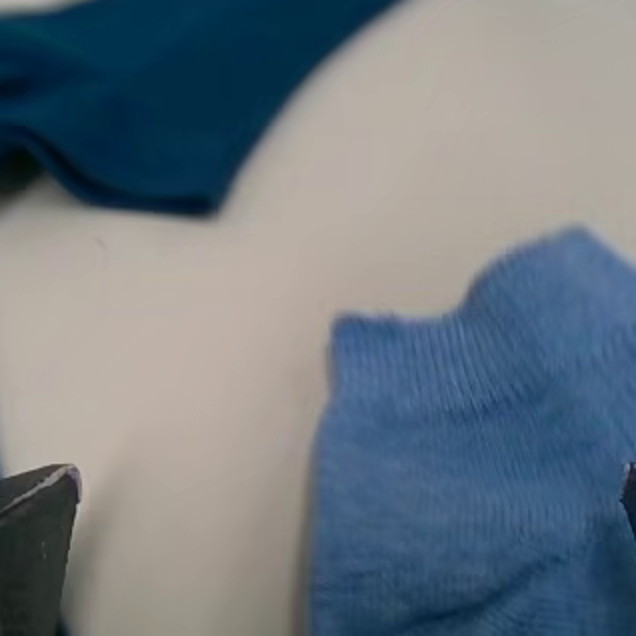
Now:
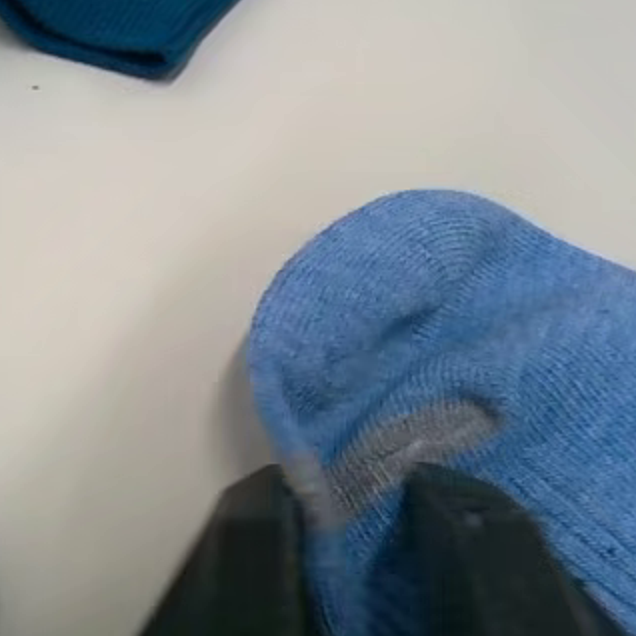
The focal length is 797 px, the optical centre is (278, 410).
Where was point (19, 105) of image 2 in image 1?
[87, 258]
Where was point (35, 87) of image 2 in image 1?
[99, 240]
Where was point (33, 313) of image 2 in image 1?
[116, 441]
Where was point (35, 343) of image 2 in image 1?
[120, 467]
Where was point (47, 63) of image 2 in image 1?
[107, 217]
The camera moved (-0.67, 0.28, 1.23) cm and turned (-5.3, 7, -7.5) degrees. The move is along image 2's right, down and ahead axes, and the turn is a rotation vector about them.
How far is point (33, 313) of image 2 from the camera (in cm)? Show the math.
Same point in image 1: (116, 441)
Lens distortion: small
Without the rotation = (116, 441) rotated by (5.3, -7, 7.5) degrees = (13, 338)
Shift in y = 338 - 313 = 25 px
Pixels from centre = 338 - 410 = -72 px
Depth = (focal length · move down - pixels from centre · move ahead) / shift = (797 · 0.28 - (-72) · 1.23) / 25 = (223.16 - (-88.56)) / 25 = 311.72 / 25 = 12.5 cm
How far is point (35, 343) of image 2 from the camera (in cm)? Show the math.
Same point in image 1: (120, 467)
Lens distortion: small
Without the rotation = (120, 467) rotated by (5.3, -7, 7.5) degrees = (15, 366)
Shift in y = 366 - 343 = 23 px
Pixels from centre = 366 - 410 = -44 px
Depth = (focal length · move down - pixels from centre · move ahead) / shift = (797 · 0.28 - (-44) · 1.23) / 23 = (223.16 - (-54.12)) / 23 = 277.28 / 23 = 12.1 cm
